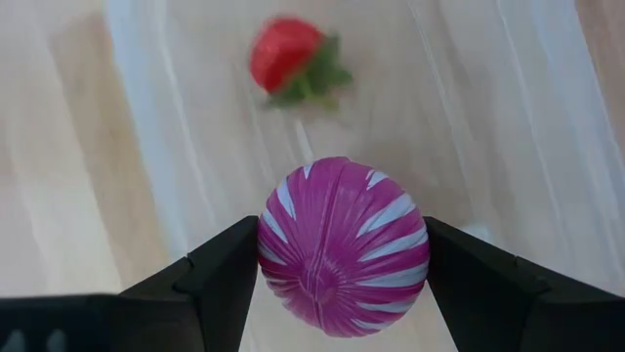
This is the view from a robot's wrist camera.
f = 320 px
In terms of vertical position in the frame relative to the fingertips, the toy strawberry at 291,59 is further up.
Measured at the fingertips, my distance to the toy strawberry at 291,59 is 2.6 in.
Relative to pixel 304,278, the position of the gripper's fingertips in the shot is higher.
